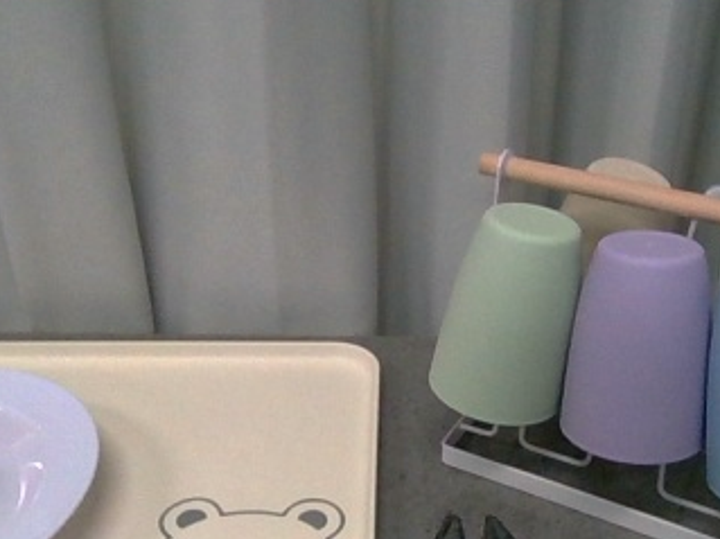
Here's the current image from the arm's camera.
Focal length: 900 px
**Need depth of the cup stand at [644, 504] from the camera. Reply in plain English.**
From where the picture was taken, the cup stand at [644, 504] is about 50 cm away.

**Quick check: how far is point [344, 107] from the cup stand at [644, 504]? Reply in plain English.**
The vector from point [344, 107] to the cup stand at [644, 504] has a length of 32 cm.

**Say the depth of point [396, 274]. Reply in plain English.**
The distance between the camera and point [396, 274] comes out to 69 cm.

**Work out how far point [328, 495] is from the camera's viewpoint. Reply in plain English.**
The depth of point [328, 495] is 52 cm.

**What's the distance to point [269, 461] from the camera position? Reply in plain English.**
The camera sees point [269, 461] at a depth of 55 cm.

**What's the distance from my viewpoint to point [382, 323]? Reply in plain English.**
Point [382, 323] is at a depth of 71 cm.

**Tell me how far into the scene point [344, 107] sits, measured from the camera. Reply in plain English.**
Point [344, 107] appears at a camera distance of 62 cm.

